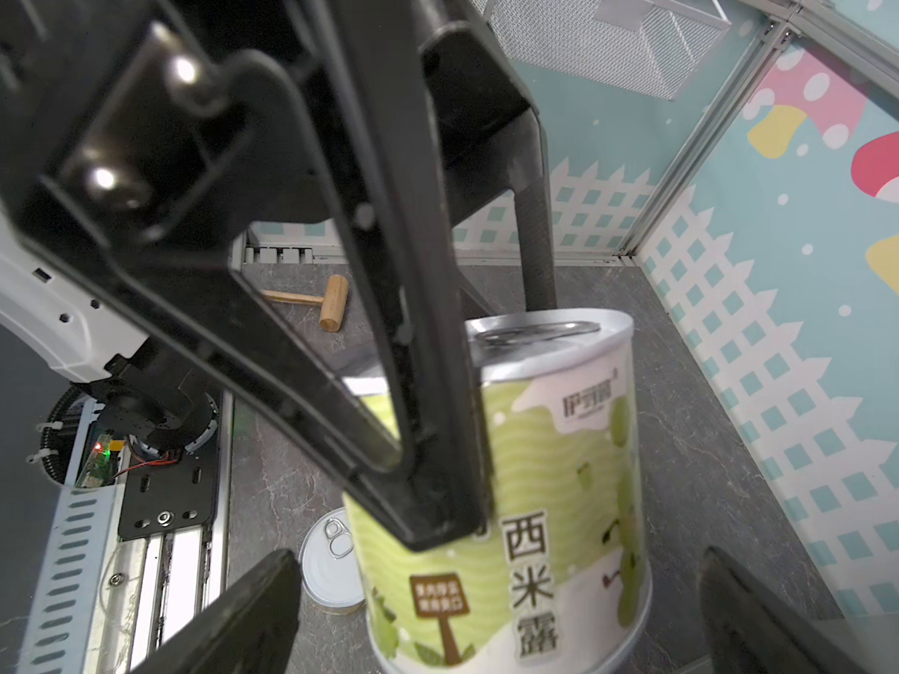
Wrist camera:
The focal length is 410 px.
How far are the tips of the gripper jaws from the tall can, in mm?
22 millimetres
